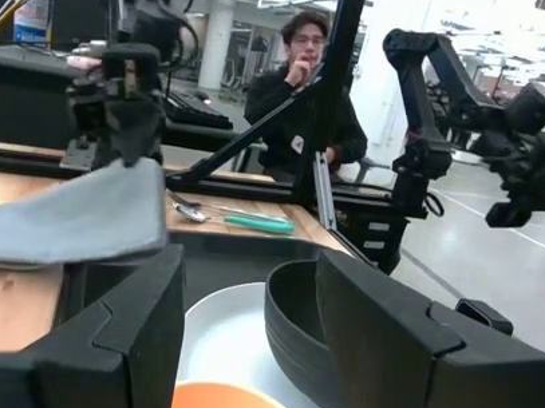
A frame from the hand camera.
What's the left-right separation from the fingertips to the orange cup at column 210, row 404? Roughly 1.1 cm left for the orange cup at column 210, row 404.
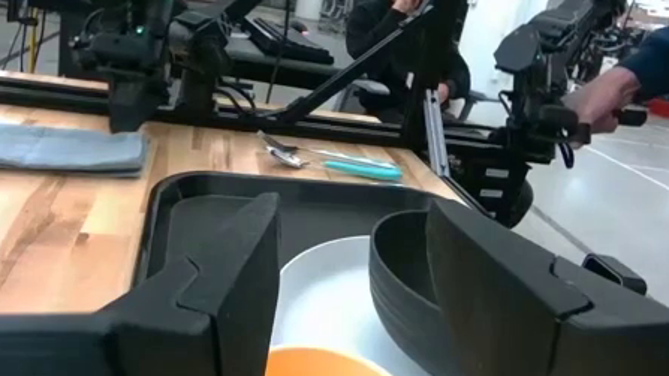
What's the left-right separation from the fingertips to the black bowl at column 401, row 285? Roughly 4.4 cm right for the black bowl at column 401, row 285.
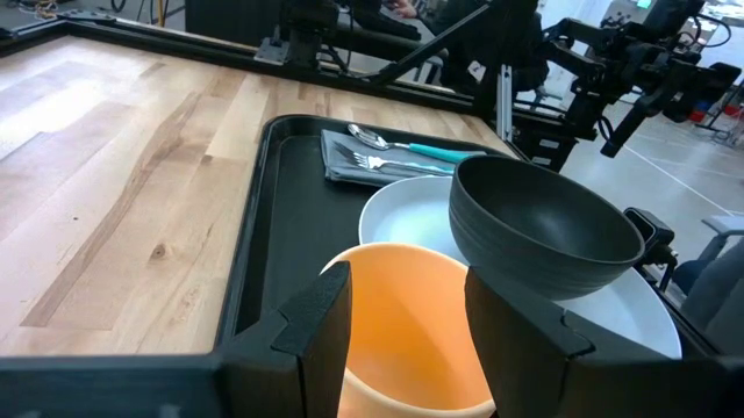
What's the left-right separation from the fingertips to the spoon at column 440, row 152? Roughly 7.6 cm right for the spoon at column 440, row 152.
